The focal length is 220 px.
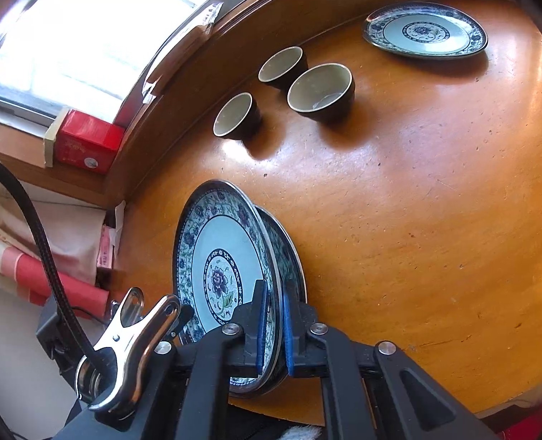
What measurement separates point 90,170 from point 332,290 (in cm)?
67.3

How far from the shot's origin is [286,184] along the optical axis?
0.197 meters

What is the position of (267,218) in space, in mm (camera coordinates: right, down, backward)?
(-2, -1, -143)

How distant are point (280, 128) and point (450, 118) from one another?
0.167 meters

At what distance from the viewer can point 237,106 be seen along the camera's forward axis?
9.48 inches

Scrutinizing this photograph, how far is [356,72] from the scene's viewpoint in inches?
6.99

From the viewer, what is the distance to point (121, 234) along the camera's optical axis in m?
0.533

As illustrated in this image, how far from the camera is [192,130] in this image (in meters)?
0.367

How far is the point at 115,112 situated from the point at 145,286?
0.531m

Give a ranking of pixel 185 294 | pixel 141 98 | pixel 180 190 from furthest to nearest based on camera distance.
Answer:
pixel 141 98
pixel 180 190
pixel 185 294

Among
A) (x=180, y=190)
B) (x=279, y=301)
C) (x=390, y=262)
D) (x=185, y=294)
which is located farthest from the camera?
(x=180, y=190)

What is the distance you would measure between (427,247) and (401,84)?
0.470 feet

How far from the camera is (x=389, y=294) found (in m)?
0.121

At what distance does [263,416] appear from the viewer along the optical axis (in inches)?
5.79

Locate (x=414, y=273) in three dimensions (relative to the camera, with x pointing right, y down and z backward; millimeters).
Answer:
(90, 33, -115)

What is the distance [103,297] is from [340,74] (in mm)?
769

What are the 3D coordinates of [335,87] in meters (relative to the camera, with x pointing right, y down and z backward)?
(0.058, -0.120, -0.168)

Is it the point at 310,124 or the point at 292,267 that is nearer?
the point at 292,267

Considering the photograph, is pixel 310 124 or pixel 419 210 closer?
pixel 419 210

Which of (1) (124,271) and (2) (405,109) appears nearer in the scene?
(2) (405,109)

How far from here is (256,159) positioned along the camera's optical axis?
231mm

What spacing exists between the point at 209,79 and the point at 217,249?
0.269 meters

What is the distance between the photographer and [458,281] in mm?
95
